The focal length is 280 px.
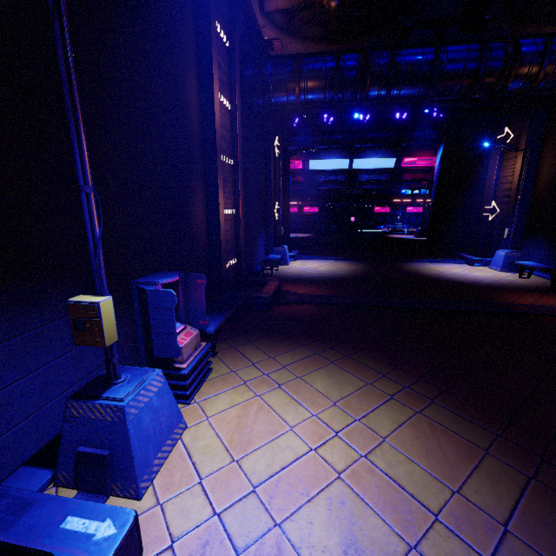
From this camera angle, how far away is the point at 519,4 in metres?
7.75

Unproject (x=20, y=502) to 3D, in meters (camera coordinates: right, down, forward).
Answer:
(-2.31, 2.02, 2.50)

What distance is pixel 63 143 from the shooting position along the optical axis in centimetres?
361

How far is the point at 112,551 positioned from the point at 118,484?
938 millimetres

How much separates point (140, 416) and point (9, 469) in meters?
1.58

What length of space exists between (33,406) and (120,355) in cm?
147

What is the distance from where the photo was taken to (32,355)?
331 cm

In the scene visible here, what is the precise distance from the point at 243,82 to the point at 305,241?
16899mm

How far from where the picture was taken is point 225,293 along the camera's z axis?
7773 mm

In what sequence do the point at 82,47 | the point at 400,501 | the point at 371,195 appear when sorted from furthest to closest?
the point at 371,195 → the point at 82,47 → the point at 400,501

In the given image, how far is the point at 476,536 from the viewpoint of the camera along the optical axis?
2627 millimetres

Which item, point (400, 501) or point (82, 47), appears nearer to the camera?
point (400, 501)

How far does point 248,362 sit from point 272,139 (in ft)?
45.1

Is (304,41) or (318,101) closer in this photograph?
(304,41)

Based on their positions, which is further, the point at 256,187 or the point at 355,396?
the point at 256,187

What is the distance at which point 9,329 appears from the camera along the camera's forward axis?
120 inches

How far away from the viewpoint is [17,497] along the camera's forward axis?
2.54 metres

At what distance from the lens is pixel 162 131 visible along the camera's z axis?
5.79m

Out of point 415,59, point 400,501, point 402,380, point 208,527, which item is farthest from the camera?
point 415,59

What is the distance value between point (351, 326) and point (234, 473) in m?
4.92

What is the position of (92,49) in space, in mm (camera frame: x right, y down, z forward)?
(-2664, -3275, 3992)

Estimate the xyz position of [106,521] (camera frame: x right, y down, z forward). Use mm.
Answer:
(-1447, 2054, 2344)

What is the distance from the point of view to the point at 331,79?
10750 millimetres
